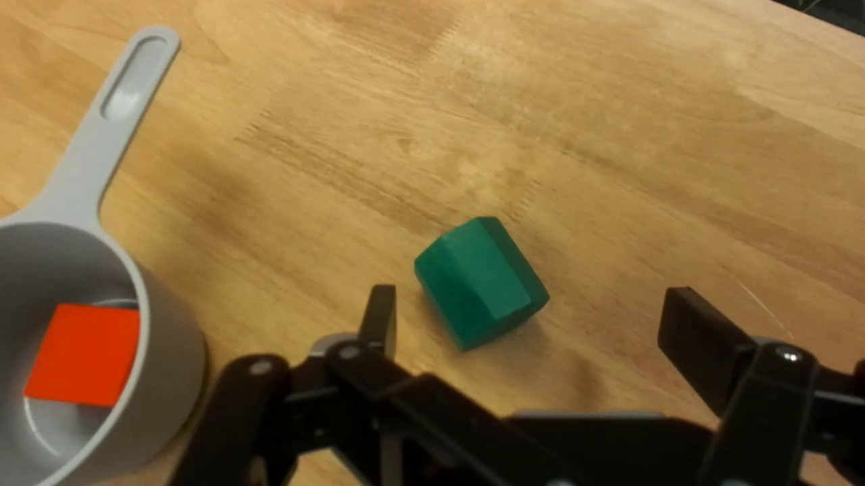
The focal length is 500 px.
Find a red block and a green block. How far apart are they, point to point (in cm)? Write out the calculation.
Red block: pixel (84, 354), depth ≈ 16.7 cm
Green block: pixel (482, 283), depth ≈ 17.1 cm
Offset across the image ≈ 13.6 cm
Depth offset = 17.1 − 16.7 = 0.4 cm
Straight-line distance = √(offset across the image² + depth offset²) = √(13.6² + 0.4²) = 13.6 cm
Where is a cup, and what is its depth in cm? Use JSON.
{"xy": [173, 351], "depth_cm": 16.1}
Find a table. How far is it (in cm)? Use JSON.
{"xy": [608, 136], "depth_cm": 23.7}
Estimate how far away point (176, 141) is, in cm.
23.6
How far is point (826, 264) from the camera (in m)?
0.214
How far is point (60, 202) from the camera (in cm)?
15.7
